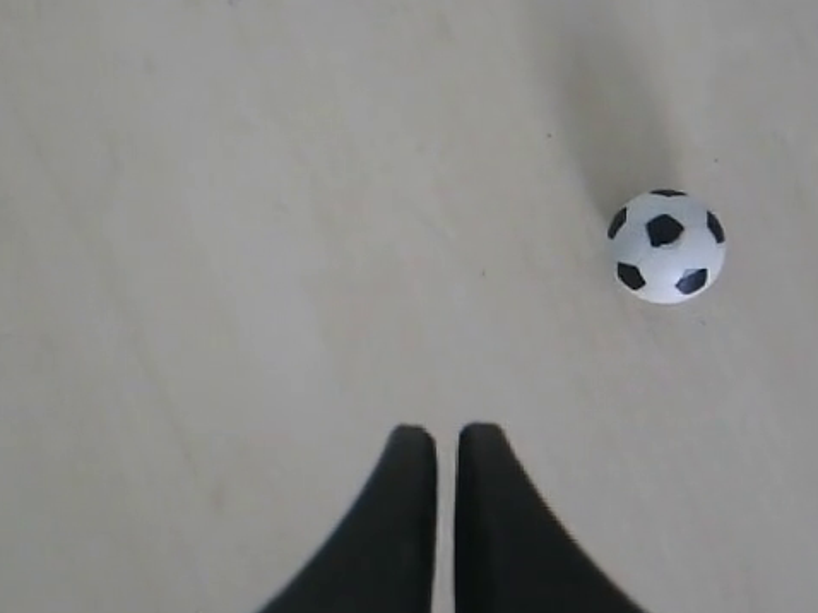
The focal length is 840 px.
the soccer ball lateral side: right
